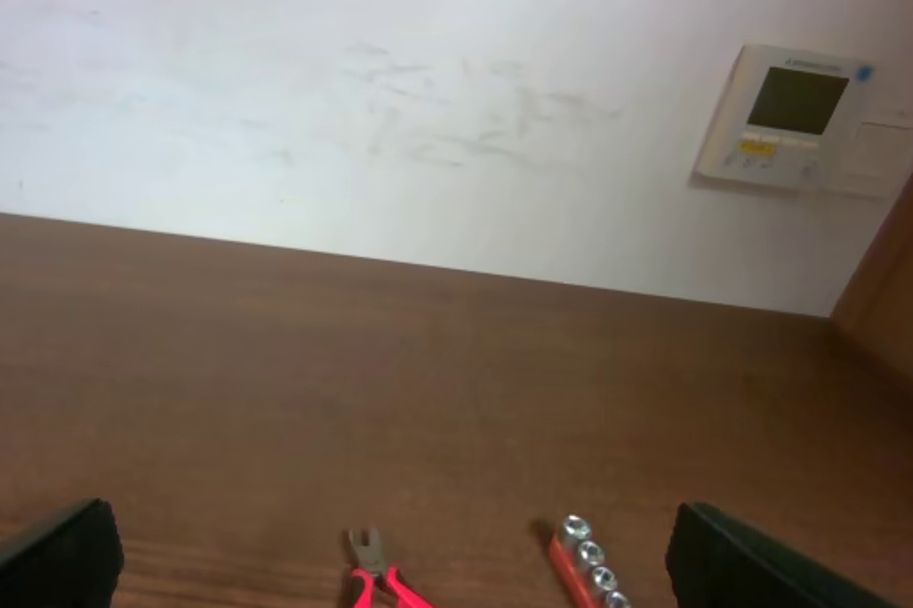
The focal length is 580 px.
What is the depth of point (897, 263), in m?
0.61
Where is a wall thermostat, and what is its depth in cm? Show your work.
Position in the image: (802, 116)
Edge pixels: (773, 185), (796, 51)
Apparent size = sqrt((796 - 773)**2 + (185 - 51)**2) = 136 px
Physical size ~ 13.0 cm
Distance from the camera = focal length * physical size / apparent size = 580 * 13.0 / 136 = 55.4 cm
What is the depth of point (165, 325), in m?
0.46
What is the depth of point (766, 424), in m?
0.46
